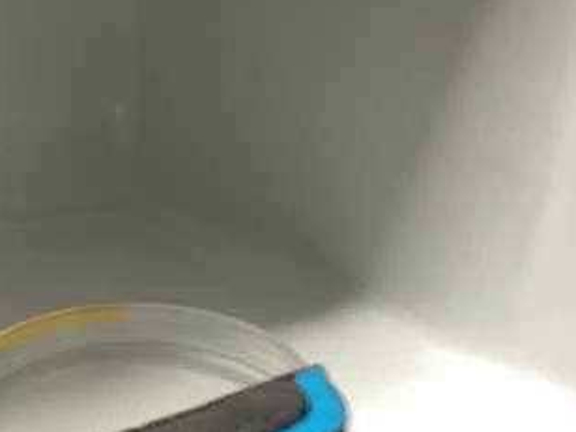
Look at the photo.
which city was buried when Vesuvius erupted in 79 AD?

Pompeii was buried, along with nearby Herculaneum.

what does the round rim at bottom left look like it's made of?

Clear plastic or glass

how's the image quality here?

Blurry and low-res

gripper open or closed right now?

Can't tell, only part of what looks like one finger is in view at the bottom edge.

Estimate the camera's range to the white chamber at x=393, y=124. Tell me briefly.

Its depth is about 0.290 m.

